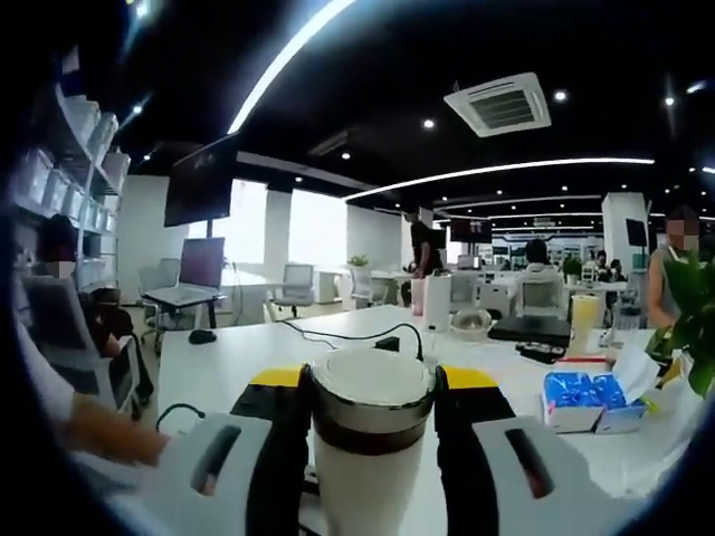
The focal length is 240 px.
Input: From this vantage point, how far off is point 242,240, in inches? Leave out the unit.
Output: 161.7
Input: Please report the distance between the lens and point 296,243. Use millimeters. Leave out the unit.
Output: 5004
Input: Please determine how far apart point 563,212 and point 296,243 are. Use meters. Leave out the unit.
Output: 6.852
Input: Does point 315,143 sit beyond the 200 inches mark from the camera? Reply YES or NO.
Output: NO.
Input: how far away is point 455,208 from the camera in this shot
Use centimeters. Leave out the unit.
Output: 574.8
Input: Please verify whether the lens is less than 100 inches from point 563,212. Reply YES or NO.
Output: NO.
